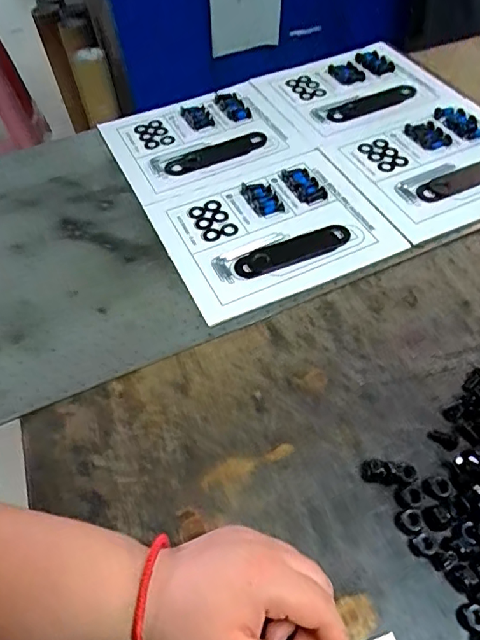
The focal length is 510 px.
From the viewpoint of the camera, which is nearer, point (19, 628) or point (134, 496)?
point (19, 628)

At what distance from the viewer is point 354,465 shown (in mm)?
392

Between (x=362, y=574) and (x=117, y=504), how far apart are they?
18.3 centimetres

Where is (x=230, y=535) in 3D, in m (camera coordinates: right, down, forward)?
(-0.006, 0.137, 0.325)

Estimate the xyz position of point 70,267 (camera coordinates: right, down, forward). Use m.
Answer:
(-0.177, -0.055, 0.532)

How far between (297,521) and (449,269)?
293 mm

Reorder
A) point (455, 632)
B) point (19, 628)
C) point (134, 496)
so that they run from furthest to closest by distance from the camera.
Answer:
1. point (134, 496)
2. point (455, 632)
3. point (19, 628)

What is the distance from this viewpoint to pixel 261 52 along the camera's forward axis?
1566 mm

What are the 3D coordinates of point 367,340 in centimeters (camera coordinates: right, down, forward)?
(11.7, 1.8, 46.7)

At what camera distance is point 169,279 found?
0.516 m

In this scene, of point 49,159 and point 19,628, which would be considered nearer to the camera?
point 19,628

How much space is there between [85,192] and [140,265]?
0.493 feet

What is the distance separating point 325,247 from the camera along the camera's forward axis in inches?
20.77

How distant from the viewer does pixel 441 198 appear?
0.568 meters

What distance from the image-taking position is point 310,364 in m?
0.452

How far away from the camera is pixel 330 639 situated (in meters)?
0.290

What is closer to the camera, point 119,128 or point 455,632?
point 455,632

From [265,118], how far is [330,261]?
0.262 meters

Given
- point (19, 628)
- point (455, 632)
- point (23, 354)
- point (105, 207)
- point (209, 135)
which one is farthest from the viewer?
point (209, 135)

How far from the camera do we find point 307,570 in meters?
0.307

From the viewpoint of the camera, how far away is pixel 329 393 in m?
0.431

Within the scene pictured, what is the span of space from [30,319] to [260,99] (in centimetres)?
42.5

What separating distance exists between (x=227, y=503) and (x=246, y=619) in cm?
10.6
